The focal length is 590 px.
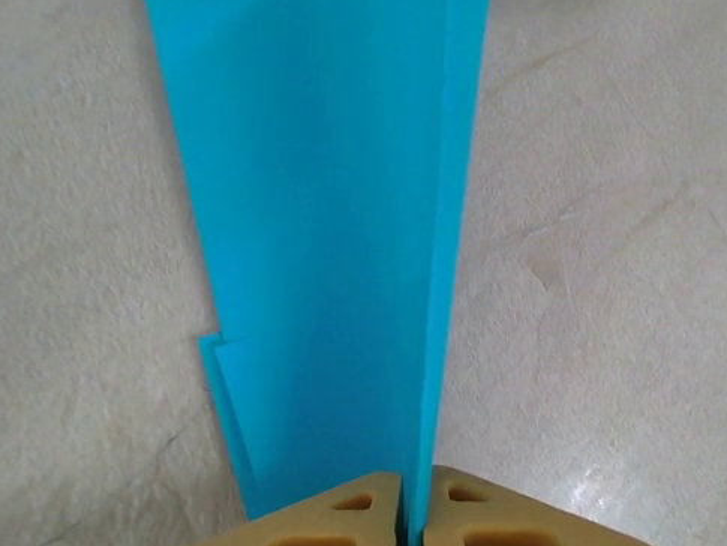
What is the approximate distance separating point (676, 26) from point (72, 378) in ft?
0.54

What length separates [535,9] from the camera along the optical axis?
0.462 feet

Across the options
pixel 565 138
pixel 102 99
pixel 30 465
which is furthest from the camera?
pixel 565 138

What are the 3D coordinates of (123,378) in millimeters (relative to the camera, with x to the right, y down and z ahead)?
(-38, 17, 96)

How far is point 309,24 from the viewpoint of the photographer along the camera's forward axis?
11.9 cm

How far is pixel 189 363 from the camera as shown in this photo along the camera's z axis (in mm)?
99

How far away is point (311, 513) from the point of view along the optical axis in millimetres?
76

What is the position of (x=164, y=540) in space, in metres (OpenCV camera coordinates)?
(-0.030, 0.041, 0.090)

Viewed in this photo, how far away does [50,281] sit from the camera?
9.8 cm

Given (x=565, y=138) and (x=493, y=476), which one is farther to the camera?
(x=565, y=138)

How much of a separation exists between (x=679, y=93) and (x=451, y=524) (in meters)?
0.13

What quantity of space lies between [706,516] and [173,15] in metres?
0.14

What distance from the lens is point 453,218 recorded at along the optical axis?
4.61 inches

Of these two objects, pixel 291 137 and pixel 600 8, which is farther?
pixel 600 8

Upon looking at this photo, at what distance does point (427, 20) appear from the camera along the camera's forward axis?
12.6 cm

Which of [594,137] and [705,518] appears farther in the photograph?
[594,137]

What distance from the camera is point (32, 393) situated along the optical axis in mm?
93

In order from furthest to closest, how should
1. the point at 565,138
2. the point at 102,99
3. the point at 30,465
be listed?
1. the point at 565,138
2. the point at 102,99
3. the point at 30,465

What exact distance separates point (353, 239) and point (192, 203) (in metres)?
0.03

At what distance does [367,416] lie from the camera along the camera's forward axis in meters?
0.10

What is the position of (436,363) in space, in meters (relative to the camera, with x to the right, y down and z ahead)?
(0.014, 0.017, 0.107)

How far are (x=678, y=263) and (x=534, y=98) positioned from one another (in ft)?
0.16

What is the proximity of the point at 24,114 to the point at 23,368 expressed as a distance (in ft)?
0.15
